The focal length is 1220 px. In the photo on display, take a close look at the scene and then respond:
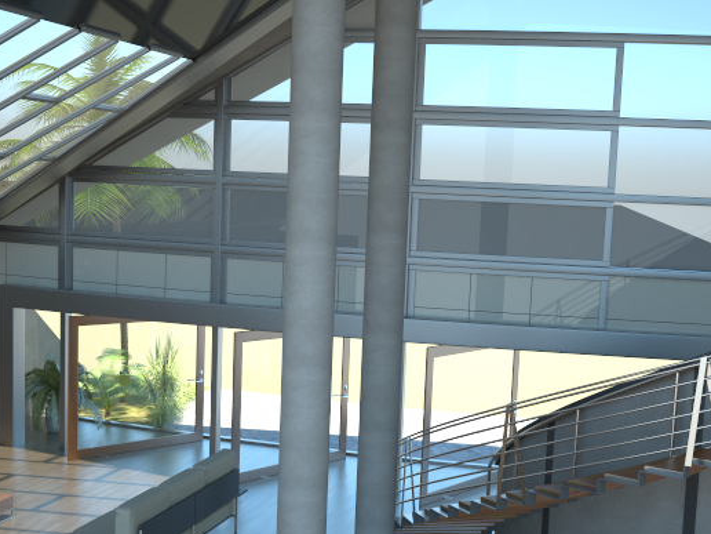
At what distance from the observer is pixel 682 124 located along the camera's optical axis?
14.4 m

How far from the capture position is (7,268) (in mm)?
17523

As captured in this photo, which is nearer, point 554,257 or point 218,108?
point 554,257

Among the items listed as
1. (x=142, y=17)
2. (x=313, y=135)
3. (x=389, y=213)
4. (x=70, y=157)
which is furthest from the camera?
(x=70, y=157)

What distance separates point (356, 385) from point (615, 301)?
9.69 m

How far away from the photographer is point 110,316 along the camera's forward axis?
53.9ft

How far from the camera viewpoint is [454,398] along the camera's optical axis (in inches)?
601

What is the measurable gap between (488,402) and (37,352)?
7.83 m

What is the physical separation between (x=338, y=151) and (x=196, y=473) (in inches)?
186

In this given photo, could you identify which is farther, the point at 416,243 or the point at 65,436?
the point at 65,436

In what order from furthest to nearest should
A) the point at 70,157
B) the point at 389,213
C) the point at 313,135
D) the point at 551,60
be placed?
1. the point at 70,157
2. the point at 551,60
3. the point at 389,213
4. the point at 313,135

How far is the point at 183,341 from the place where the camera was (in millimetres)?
17794

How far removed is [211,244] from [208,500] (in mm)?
4406

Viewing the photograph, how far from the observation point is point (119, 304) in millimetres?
16350

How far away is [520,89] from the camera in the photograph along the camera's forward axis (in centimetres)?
1480

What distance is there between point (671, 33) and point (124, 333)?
27.1 ft

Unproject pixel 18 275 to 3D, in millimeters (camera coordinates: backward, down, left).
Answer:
(-17426, 127, 4748)

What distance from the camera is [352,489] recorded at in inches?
613

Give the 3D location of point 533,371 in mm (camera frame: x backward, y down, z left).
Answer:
(-26385, 2277, -3883)

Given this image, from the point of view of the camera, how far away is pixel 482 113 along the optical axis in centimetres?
1486

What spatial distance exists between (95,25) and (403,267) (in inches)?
148

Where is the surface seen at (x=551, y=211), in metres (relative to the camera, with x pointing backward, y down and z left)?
(-14.80, -0.66, -2.38)

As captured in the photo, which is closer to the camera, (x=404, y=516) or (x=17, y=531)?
(x=404, y=516)
